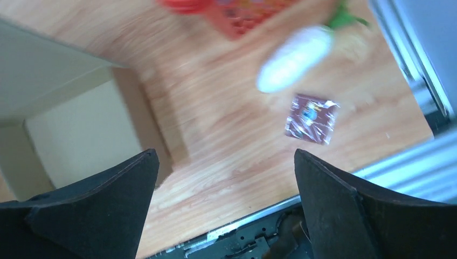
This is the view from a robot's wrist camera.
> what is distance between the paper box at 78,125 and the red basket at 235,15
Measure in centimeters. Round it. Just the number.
35
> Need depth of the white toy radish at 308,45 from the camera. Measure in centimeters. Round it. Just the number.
31
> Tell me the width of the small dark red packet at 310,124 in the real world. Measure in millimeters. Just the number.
68
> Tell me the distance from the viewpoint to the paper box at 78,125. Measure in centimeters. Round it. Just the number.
42
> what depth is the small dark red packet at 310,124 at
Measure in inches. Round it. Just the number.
14
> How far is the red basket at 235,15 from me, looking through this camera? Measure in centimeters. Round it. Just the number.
27
